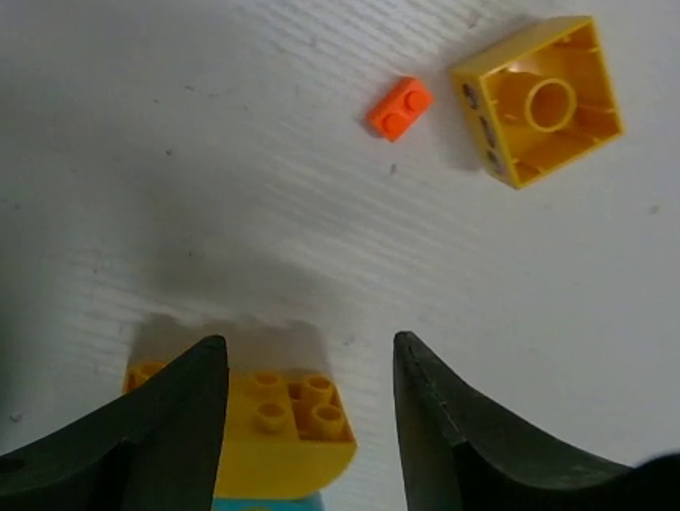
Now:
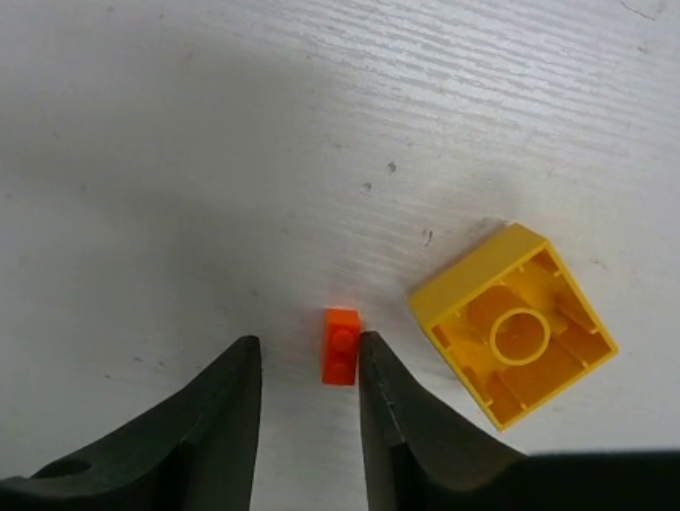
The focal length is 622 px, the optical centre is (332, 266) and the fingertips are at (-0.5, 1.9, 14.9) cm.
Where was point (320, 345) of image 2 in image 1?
[375, 103]
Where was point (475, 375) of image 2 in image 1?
[506, 136]
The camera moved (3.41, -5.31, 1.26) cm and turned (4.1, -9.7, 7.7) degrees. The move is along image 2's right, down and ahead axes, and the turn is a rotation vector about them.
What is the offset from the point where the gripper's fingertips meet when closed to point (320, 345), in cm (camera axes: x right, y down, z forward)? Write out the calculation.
Same point in image 1: (375, 103)
Lens distortion: small
Corrected for the turn = (375, 103) rotated by (-4.1, 9.7, -7.7) degrees = (461, 135)
Shift in y = 135 − 345 = -210 px
Pixels from centre = 135 − 266 = -131 px
Depth = (focal length × move down − pixels from centre × move ahead) ÷ shift = (622 × (-5.31) − (-131) × 1.26) ÷ (-210) = (-3302.82 − (-165.06)) ÷ (-210) = -3137.76 ÷ (-210) = 14.9 cm
Right of the camera = (x − centre x) × depth ÷ focal length = (320 − 332) × 14.9 ÷ 622 = -0.3 cm
Down from the camera = (y − centre y) × depth ÷ focal length = (345 − 266) × 14.9 ÷ 622 = 1.9 cm
From the fingertips = (right, down, depth) − fingertips = (-0.3, 1.9, 14.9) − (-0.5, 1.9, 14.9) = (0.2, 0.0, 0.0) cm
Between the fingers? yes
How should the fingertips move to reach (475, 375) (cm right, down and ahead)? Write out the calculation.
Same point in image 1: (506, 136)
Lens distortion: small
Corrected for the turn = (506, 136) rotated by (-4.1, 9.7, -7.7) degrees = (605, 145)
Shift in y = 145 − 375 = -230 px
Pixels from centre = 145 − 266 = -121 px
Depth = (focal length × move down − pixels from centre × move ahead) ÷ shift = (622 × (-5.31) − (-121) × 1.26) ÷ (-230) = (-3302.82 − (-152.46)) ÷ (-230) = -3150.36 ÷ (-230) = 13.7 cm
Right of the camera = (x − centre x) × depth ÷ focal length = (475 − 332) × 13.7 ÷ 622 = 3.1 cm
Down from the camera = (y − centre y) × depth ÷ focal length = (375 − 266) × 13.7 ÷ 622 = 2.4 cm
From the fingertips = (right, down, depth) − fingertips = (3.1, 2.4, 13.7) − (-0.5, 1.9, 14.9) = (3.6, 0.5, -1.2) cm
Between the fingers? maybe
